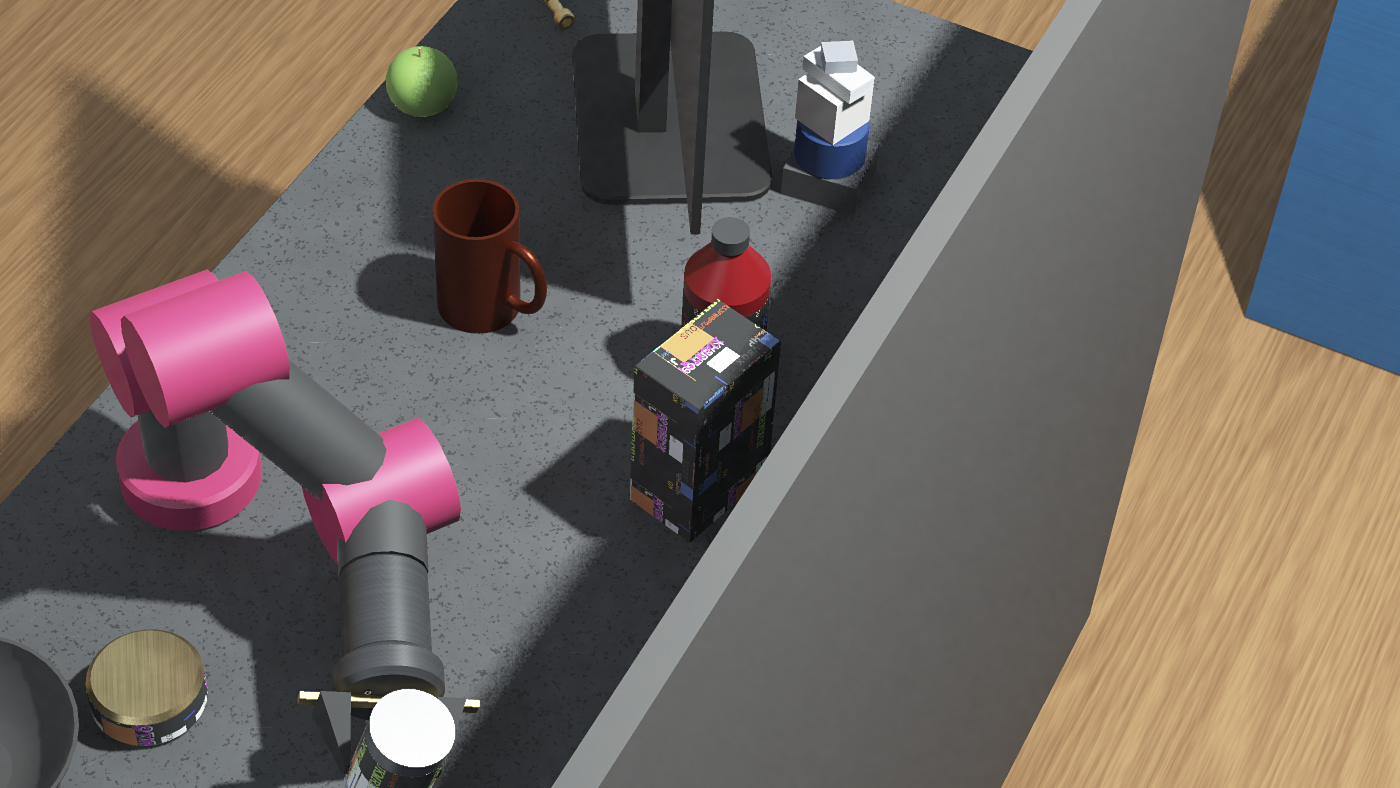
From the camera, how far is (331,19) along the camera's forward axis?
360.0cm

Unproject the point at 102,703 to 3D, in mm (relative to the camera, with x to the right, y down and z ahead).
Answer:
(-431, 223, 1854)

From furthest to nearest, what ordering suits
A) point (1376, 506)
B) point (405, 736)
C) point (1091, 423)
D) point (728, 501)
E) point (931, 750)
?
point (1376, 506)
point (1091, 423)
point (931, 750)
point (728, 501)
point (405, 736)

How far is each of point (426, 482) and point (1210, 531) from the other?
143.9 cm

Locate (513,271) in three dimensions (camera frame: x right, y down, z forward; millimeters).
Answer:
(-154, -101, 2124)

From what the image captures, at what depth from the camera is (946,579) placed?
6.423 ft

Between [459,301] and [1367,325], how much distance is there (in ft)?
4.89

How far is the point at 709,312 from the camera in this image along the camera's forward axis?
1962 mm

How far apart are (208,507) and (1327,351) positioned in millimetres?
1740

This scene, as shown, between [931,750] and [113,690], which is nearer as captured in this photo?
[113,690]

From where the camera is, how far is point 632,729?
127.3 centimetres

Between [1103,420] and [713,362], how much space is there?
0.63 metres

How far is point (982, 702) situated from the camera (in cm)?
240.9

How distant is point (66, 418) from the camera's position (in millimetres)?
3100

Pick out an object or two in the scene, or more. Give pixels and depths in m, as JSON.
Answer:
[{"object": "block", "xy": [839, 57], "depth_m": 2.177}, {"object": "monitor", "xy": [645, 112], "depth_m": 2.292}]

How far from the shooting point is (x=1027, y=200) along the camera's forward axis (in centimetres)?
168.4

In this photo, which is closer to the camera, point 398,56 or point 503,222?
point 503,222

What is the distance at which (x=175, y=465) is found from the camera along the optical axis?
1.98 meters
